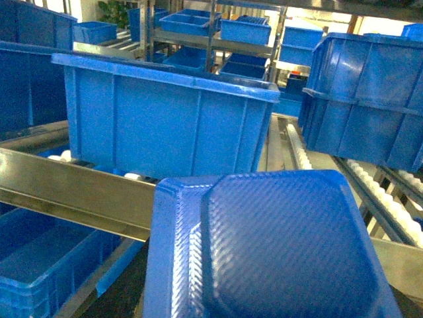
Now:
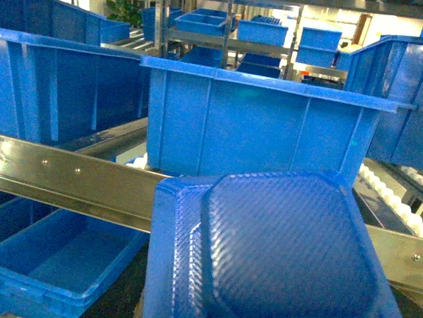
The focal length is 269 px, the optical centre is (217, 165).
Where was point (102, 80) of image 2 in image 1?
[35, 78]
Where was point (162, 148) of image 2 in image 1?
[80, 141]
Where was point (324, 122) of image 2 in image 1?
[218, 113]
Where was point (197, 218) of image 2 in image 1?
moved
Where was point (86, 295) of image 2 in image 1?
[34, 285]
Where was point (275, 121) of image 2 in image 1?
[175, 113]
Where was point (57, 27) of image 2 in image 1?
[24, 29]
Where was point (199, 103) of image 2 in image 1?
[107, 97]
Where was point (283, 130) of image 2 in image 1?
[182, 121]
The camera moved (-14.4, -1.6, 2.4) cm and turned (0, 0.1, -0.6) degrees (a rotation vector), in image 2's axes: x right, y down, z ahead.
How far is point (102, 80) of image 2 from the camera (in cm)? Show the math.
Match in image 1: (35, 78)
Lens distortion: small
Corrected for the turn = (35, 78) rotated by (0, -0.1, 0.6) degrees = (35, 76)
Parallax in x = 35 - 102 = -67 px
Pixels from centre = 35 - 217 = -182 px
Depth = (focal length * move right - pixels from centre * move ahead) / parallax = (269 * (-14.4) - (-182) * 2.4) / (-67) = (-3873.6 - (-436.8)) / (-67) = -3436.8 / (-67) = 51.3 cm
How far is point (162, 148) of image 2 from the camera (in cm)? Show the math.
Match in image 1: (80, 141)
Lens distortion: small
Corrected for the turn = (80, 141) rotated by (0, -0.1, 0.6) degrees = (80, 140)
Parallax in x = 80 - 162 = -82 px
Pixels from centre = 80 - 217 = -137 px
Depth = (focal length * move right - pixels from centre * move ahead) / parallax = (269 * (-14.4) - (-137) * 2.4) / (-82) = (-3873.6 - (-328.8)) / (-82) = -3544.8 / (-82) = 43.2 cm
